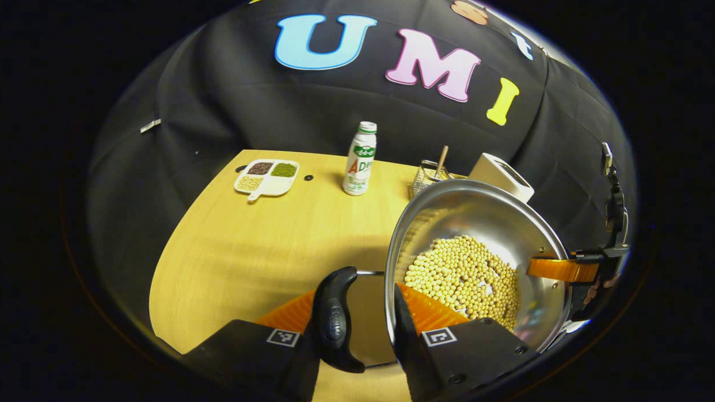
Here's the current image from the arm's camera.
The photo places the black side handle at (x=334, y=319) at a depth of 8.0 centimetres.
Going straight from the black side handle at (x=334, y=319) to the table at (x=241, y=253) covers 29.3 centimetres.
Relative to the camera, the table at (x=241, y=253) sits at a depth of 28.5 centimetres.
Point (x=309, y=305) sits 9.4 centimetres from the camera.
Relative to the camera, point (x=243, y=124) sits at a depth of 51.6 centimetres.
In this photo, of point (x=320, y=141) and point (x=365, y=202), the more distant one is point (x=320, y=141).
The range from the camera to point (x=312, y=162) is 58.3 centimetres.
